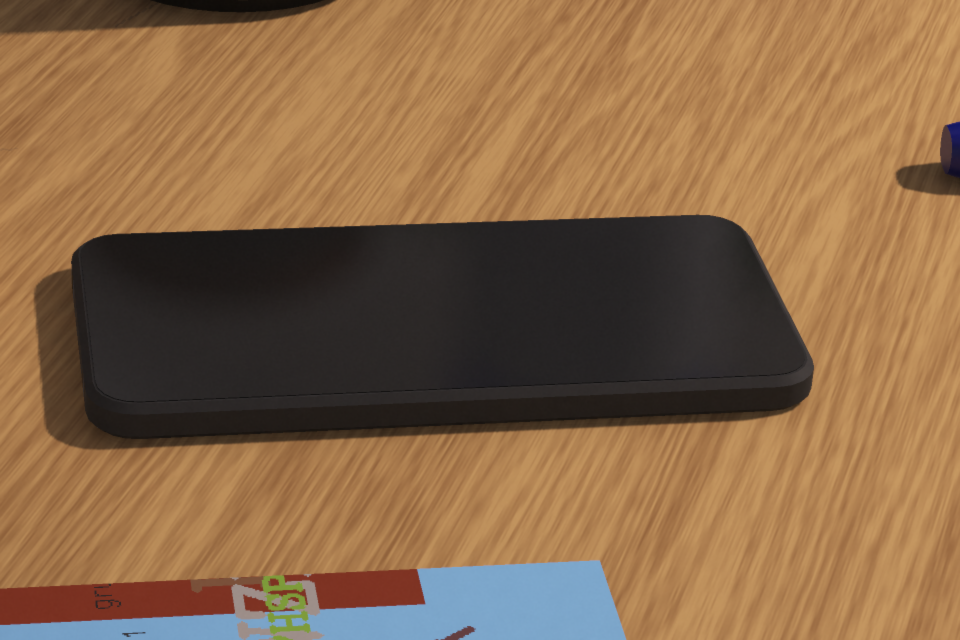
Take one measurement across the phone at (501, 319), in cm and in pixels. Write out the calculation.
Physical span ≈ 14.4 cm
Edges: (78, 338), (785, 307)
Span in pixels = √((785 − 78)² + (338 − 307)²) = 708 px
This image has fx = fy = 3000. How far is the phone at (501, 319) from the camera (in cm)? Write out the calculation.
Distance = focal length × physical span / span in pixels = 3000 × 14.4 / 708 = 61.0 cm
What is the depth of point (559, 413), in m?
0.59
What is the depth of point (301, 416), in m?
0.58
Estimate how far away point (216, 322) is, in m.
0.60
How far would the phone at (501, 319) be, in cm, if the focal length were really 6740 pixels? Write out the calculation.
Distance = focal length × physical span / span in pixels = 6740 × 14.4 / 708 = 137.1 cm
